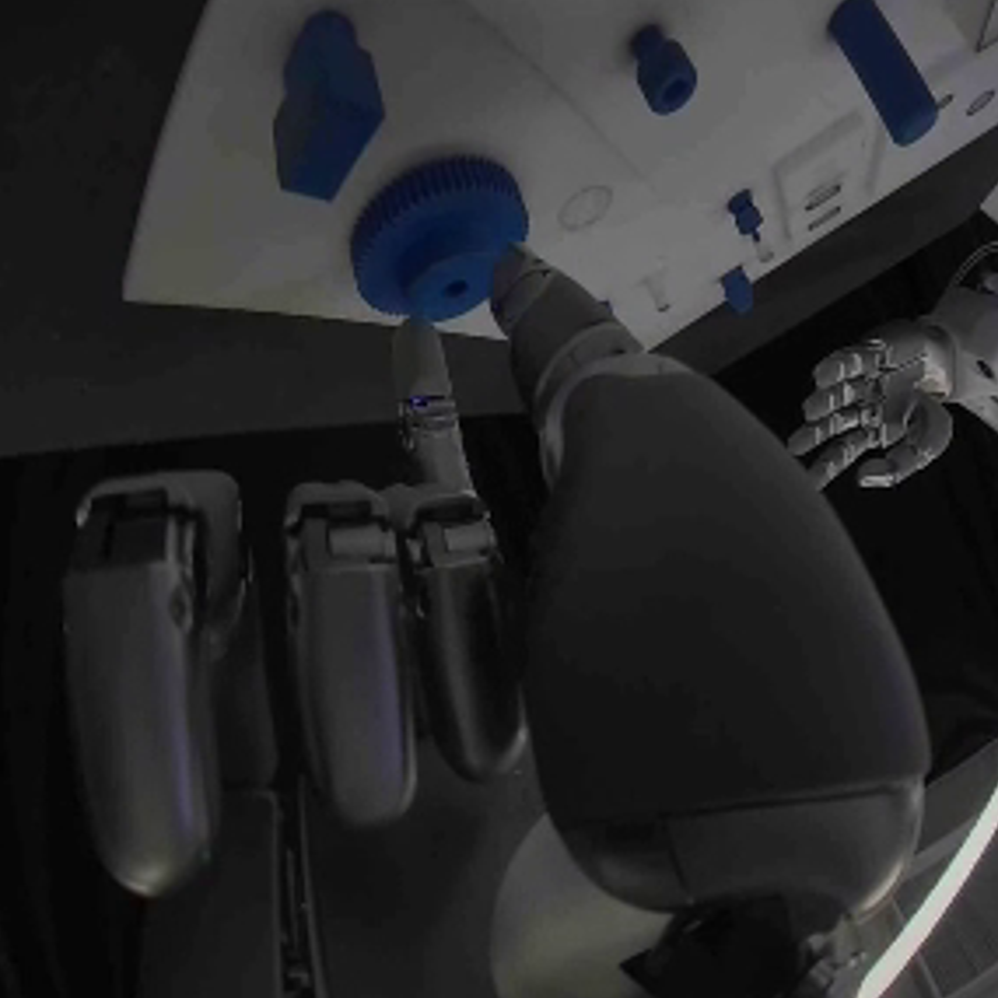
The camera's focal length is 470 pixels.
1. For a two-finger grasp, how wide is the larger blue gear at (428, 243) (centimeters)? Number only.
5.5
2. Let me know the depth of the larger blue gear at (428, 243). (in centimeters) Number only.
13.5
